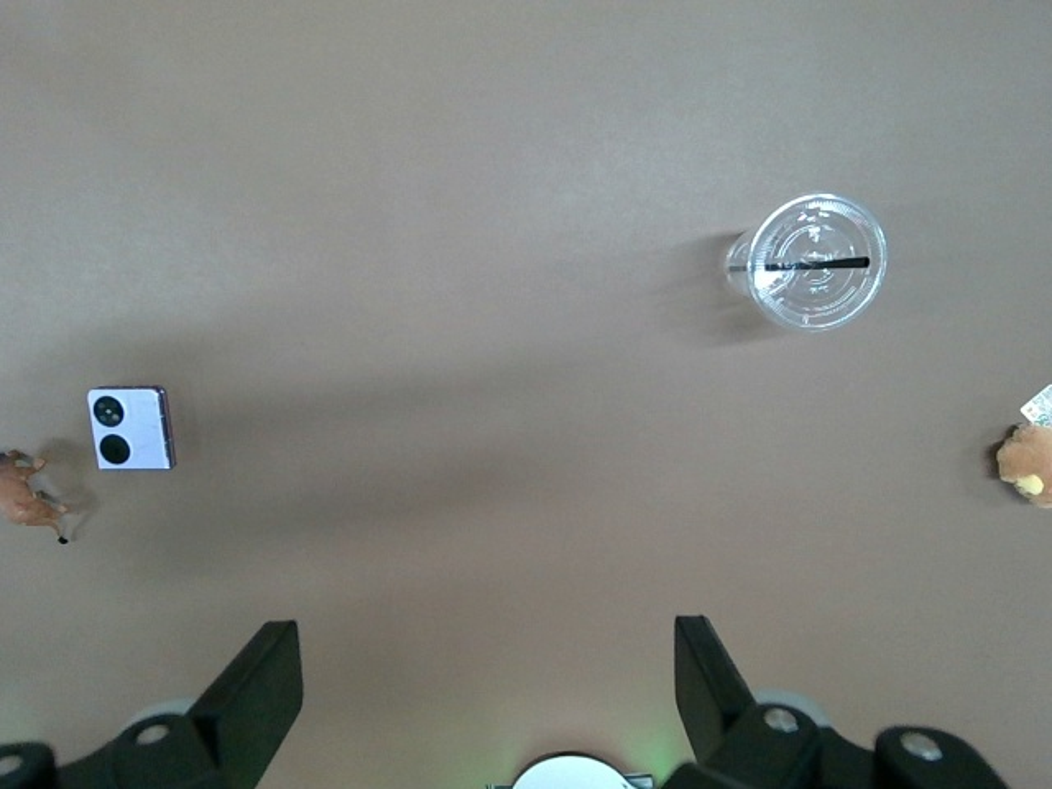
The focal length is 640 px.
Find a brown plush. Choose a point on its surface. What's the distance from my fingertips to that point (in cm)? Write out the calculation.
Where the fingertips would meet: at (488, 628), depth ≈ 16.4 cm
Brown plush: at (1024, 456), depth ≈ 59.1 cm
Ahead = object depth − fingertip depth = 59.1 − 16.4 = 42.7 cm
Right of the fingertips ≈ 47.5 cm
Down from the fingertips ≈ -0.4 cm
Total distance = √(ahead² + right² + down²) = √(42.7² + 47.5² + (-0.4)²) = 63.9 cm
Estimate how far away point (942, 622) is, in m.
0.651
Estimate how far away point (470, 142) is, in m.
0.575
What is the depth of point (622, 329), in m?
0.604
